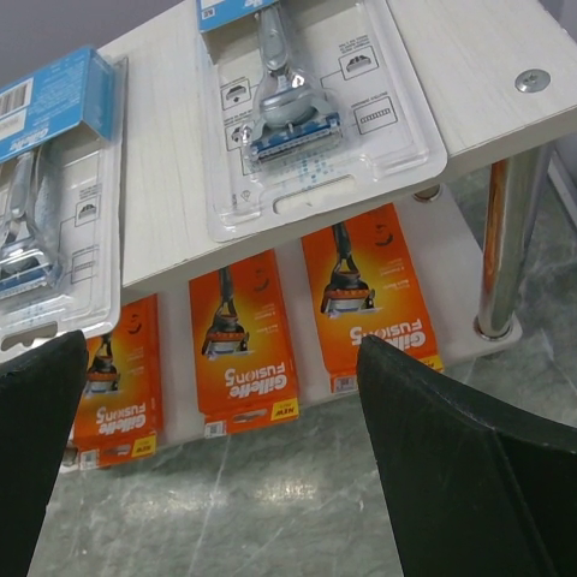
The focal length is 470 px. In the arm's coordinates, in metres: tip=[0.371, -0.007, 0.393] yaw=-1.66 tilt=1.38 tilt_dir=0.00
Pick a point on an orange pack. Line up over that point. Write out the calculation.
Orange pack: at (243, 349)
Spot straight below the gripper: (259, 375)
Gap right in the image ≈ -0.117 m
Gap up in the image ≈ 0.115 m
Image right, in the arm's axes = (cos(yaw), sin(yaw)) = (cos(-1.66), sin(-1.66)) = (-0.089, -0.996)
Image up, in the arm's axes = (-sin(yaw), cos(yaw)) = (0.996, -0.089)
Move = gap right * image right + gap up * image up = -0.117 * (-0.089, -0.996) + 0.115 * (0.996, -0.089) = (0.125, 0.106) m
Target = tip + move = (0.371, -0.007) + (0.125, 0.106) = (0.496, 0.099) m
Length of the move = sqrt(0.125^2 + 0.106^2) = 0.164 m
Already lined up (within 0.02 m)? 0.164 >= 0.02, so no
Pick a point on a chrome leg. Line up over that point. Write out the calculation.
Chrome leg: at (518, 177)
Spot straight below the gripper: (259, 375)
Gap right in the image ≈ 0.113 m
Gap up in the image ≈ 0.095 m
Image right, in the arm's axes = (cos(yaw), sin(yaw)) = (cos(-1.66), sin(-1.66)) = (-0.089, -0.996)
Image up, in the arm's axes = (-sin(yaw), cos(yaw)) = (0.996, -0.089)
Move = gap right * image right + gap up * image up = 0.113 * (-0.089, -0.996) + 0.095 * (0.996, -0.089) = (0.085, -0.121) m
Target = tip + move = (0.371, -0.007) + (0.085, -0.121) = (0.456, -0.128) m
Length of the move = sqrt(0.085^2 + (-0.121)^2) = 0.148 m
Already lined up (within 0.02 m)? 0.148 >= 0.02, so no
